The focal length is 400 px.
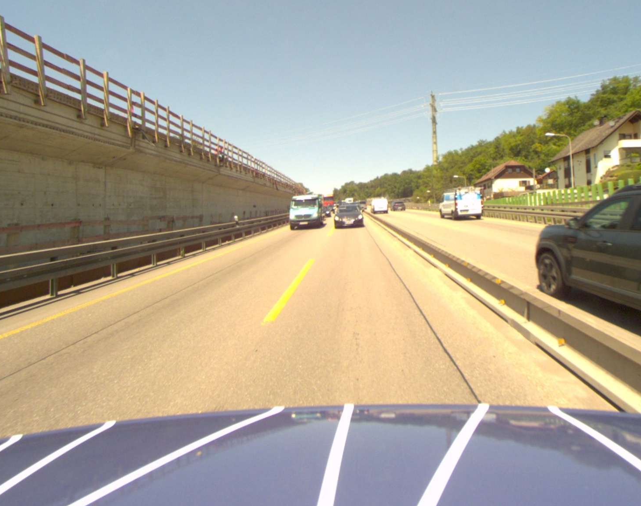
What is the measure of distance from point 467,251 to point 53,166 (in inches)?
518

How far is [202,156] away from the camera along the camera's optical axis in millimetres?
22013

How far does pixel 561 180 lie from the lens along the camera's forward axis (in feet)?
206

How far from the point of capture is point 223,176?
2589 cm

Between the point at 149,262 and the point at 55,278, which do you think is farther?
the point at 149,262

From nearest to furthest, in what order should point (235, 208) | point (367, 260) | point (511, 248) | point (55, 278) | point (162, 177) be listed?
point (55, 278), point (367, 260), point (511, 248), point (162, 177), point (235, 208)

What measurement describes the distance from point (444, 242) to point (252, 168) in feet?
70.4

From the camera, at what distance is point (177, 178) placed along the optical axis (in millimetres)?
21187

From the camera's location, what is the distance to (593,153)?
174 ft

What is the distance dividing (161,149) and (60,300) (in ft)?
34.2

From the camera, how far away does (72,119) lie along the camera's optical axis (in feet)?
39.0

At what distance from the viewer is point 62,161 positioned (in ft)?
42.5

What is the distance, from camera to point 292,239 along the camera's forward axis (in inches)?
779

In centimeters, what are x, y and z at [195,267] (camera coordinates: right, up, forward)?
(-360, -36, 1205)

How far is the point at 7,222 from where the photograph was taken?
441 inches

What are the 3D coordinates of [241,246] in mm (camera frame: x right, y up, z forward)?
(-3381, 357, 17756)

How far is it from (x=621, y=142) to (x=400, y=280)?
2381 inches

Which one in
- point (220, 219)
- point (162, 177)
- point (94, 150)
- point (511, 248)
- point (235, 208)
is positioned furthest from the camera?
point (235, 208)

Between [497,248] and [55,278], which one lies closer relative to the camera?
[55,278]

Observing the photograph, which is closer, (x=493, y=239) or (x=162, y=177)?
(x=493, y=239)

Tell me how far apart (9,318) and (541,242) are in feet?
47.9

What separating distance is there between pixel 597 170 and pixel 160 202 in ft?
190

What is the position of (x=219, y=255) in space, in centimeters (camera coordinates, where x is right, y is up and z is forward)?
(-358, -3, 1478)
